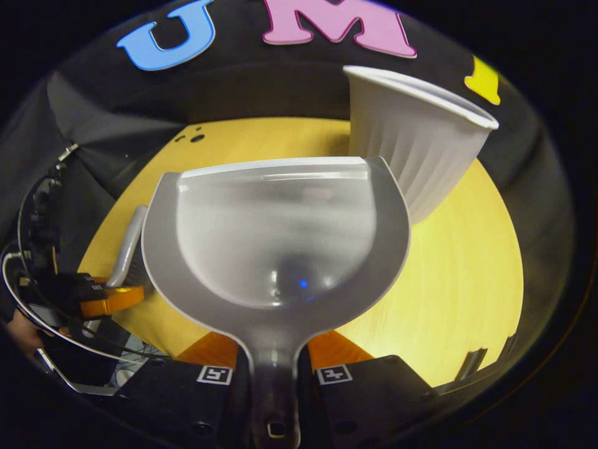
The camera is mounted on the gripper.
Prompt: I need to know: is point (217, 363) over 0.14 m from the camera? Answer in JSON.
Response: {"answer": false}

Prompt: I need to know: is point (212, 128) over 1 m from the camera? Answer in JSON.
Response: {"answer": false}

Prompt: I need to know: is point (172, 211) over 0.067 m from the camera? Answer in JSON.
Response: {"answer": true}

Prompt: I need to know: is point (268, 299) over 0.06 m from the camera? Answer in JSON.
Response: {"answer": true}

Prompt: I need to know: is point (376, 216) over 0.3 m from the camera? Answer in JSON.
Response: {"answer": false}

